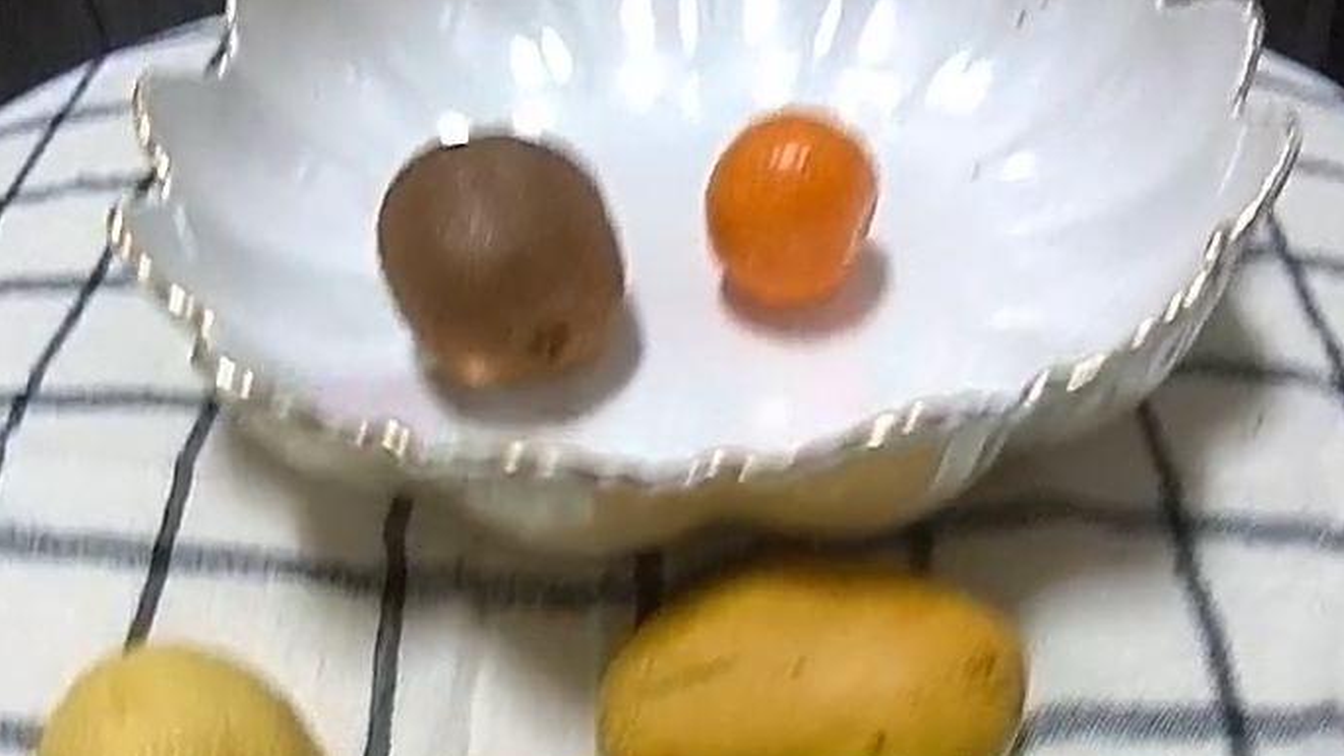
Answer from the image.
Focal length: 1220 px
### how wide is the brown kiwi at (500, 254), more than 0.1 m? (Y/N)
N

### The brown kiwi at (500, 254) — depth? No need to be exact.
about 26 cm

